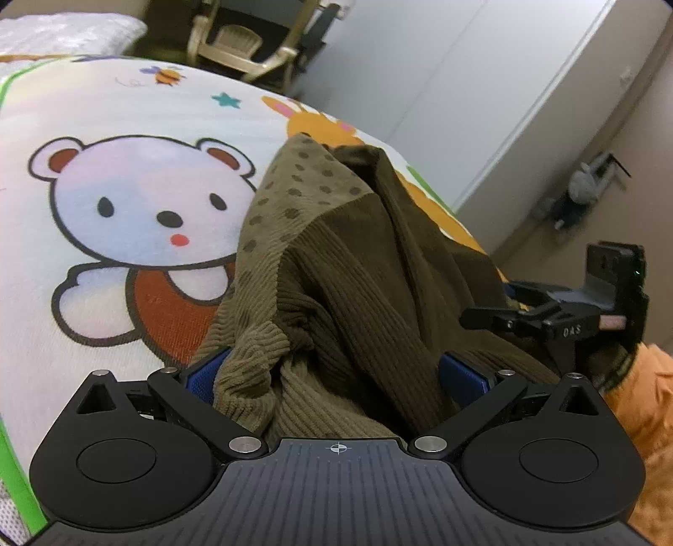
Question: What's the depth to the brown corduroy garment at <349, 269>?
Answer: 15.0 centimeters

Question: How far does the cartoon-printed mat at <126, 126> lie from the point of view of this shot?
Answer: 22.4 centimeters

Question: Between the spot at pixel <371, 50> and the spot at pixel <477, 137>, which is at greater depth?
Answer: the spot at pixel <371, 50>

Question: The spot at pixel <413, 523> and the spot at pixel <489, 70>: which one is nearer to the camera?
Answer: the spot at pixel <413, 523>

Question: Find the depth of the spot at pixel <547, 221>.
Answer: 108.1 centimeters

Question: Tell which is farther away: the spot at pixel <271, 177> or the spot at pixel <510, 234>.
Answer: the spot at pixel <510, 234>

